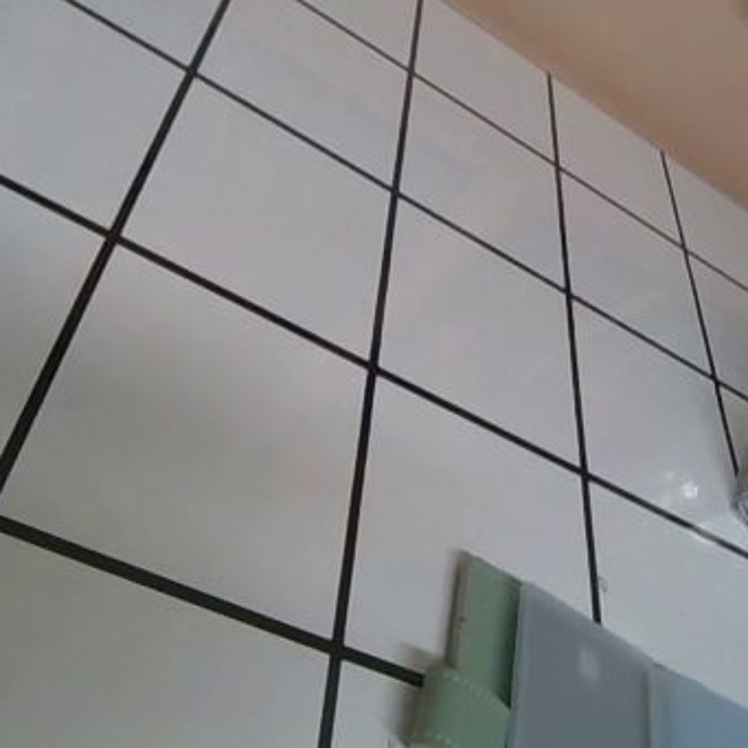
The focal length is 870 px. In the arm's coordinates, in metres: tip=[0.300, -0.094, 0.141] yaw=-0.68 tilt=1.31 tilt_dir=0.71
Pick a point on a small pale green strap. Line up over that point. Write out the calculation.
Small pale green strap: at (459, 724)
Where the gripper would land: below the picture
Offset right in the picture ≈ 0.105 m
Offset up in the picture ≈ 0.035 m
Picture right, in the arm's axes = (cos(yaw), sin(yaw)) = (cos(-0.68), sin(-0.68)) = (0.778, -0.629)
Picture up, in the arm's axes = (-sin(yaw), cos(yaw)) = (0.629, 0.778)
Move = offset right × picture right + offset up × picture up = 0.105 × (0.778, -0.629) + 0.035 × (0.629, 0.778) = (0.104, -0.039) m
Target = tip + move = (0.300, -0.094) + (0.104, -0.039) = (0.404, -0.133) m
Length of the move = √(0.104² + (-0.039)²) = 0.111 m
Lined up to begin with (within 0.02 m)? 0.111 ≥ 0.02, so no
